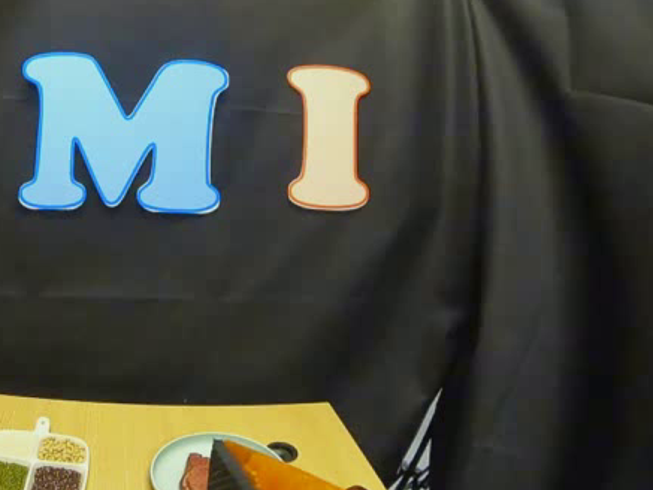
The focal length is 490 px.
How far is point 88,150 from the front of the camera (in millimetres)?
711

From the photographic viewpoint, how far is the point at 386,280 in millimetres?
1022

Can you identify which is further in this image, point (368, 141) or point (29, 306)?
point (368, 141)

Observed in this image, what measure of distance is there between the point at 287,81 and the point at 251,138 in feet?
0.491

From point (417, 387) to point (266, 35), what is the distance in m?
0.869

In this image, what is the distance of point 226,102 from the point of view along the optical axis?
0.817 metres

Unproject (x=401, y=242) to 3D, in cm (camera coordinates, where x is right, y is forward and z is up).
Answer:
(16.3, 102.2, 0.6)

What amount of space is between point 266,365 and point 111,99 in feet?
2.117

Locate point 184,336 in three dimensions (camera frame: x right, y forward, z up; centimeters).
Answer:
(-25.9, 85.6, -19.6)

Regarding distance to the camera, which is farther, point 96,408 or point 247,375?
point 247,375

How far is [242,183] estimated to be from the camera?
0.855m

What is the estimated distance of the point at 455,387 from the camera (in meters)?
1.006

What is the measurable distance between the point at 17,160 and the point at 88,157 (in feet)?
0.402

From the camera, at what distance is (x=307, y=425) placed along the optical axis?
81.3cm

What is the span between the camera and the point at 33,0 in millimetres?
606

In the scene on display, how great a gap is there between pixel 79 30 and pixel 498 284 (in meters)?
0.939

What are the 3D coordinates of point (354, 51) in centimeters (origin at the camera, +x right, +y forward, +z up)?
(9.7, 93.8, 43.9)

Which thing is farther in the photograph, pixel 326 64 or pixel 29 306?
pixel 326 64

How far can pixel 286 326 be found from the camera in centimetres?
94.8

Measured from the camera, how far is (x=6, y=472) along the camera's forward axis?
0.462 meters

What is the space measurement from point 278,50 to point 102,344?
2.333 feet
